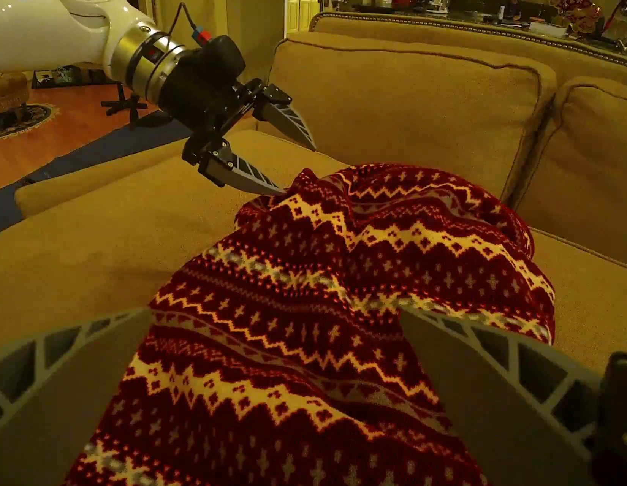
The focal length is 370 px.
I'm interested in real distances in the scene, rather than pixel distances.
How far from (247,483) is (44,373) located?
17.1cm

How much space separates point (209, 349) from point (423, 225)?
0.203m

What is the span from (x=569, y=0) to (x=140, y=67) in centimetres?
215.4

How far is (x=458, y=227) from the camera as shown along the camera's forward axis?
32.1 centimetres

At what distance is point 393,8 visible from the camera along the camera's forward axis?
70.61 inches

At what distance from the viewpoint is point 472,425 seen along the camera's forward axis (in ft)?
0.284

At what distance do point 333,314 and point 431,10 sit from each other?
1.952 meters

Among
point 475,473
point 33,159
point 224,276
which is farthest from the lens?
point 33,159

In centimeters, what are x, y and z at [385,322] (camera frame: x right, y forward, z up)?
(5.5, 28.4, -6.0)

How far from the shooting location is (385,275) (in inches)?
12.27

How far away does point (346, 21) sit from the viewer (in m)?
0.963

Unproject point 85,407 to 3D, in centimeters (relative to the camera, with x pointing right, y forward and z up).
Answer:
(-5.3, 7.9, -4.0)

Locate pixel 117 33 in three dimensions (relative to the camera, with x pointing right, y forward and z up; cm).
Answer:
(-19.8, 32.8, 21.3)

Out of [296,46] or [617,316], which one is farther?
[296,46]

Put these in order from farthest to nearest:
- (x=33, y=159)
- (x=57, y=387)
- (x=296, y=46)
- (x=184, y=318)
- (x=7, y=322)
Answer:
(x=33, y=159)
(x=296, y=46)
(x=7, y=322)
(x=184, y=318)
(x=57, y=387)

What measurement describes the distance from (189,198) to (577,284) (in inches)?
22.85

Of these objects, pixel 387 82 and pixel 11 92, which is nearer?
pixel 387 82

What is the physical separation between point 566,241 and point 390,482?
51.3cm

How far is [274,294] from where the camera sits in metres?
0.328

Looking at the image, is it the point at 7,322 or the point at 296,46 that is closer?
the point at 7,322

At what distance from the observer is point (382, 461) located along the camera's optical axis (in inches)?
6.93

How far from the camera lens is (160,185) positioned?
0.640 metres

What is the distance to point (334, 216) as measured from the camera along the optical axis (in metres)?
0.369
